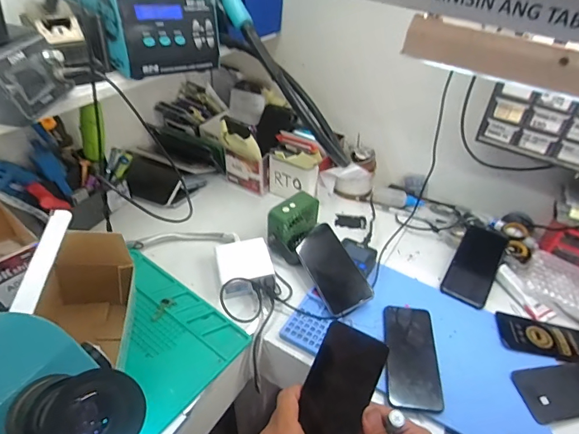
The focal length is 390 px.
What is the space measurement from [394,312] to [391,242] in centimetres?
17.6

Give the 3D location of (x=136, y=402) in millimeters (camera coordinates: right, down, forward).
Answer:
(-87, 107, 230)

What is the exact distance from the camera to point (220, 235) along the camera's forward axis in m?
0.724

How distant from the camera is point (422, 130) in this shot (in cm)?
70.3

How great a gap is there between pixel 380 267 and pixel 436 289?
0.102 m

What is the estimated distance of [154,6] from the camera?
54.4cm

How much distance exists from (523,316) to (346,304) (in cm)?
31.9

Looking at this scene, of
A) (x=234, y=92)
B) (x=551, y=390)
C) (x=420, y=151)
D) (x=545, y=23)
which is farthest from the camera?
(x=234, y=92)

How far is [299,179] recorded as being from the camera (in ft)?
2.608

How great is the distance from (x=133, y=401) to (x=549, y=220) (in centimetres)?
74.4

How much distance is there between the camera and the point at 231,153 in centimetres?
81.8

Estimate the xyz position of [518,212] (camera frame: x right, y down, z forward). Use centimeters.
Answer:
(45.9, -0.8, 73.4)

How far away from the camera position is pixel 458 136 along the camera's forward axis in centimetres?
69.1

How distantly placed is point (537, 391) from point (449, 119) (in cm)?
46.3

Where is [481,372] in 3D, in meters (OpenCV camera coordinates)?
(0.279, 0.225, 0.535)

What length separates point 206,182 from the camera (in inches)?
33.66

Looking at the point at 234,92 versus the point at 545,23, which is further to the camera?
the point at 234,92

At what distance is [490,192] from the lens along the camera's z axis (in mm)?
756

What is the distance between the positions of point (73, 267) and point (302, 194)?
36.4 cm

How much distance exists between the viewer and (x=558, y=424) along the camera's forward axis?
0.482 m

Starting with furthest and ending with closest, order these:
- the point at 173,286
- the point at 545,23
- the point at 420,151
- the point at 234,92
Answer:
the point at 234,92 > the point at 420,151 > the point at 173,286 > the point at 545,23

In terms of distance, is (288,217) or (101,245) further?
(288,217)
